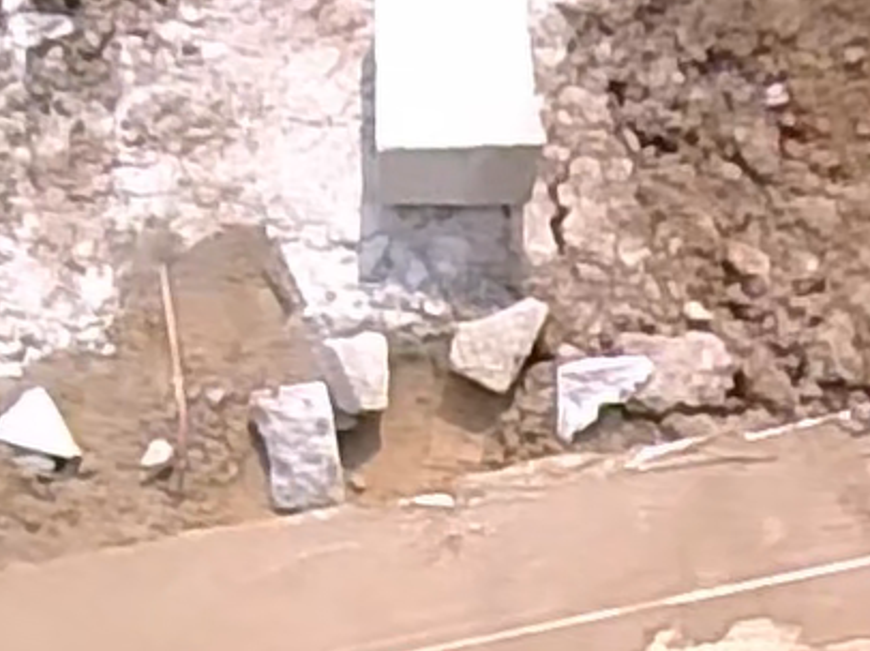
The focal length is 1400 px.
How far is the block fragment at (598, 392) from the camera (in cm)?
103.0
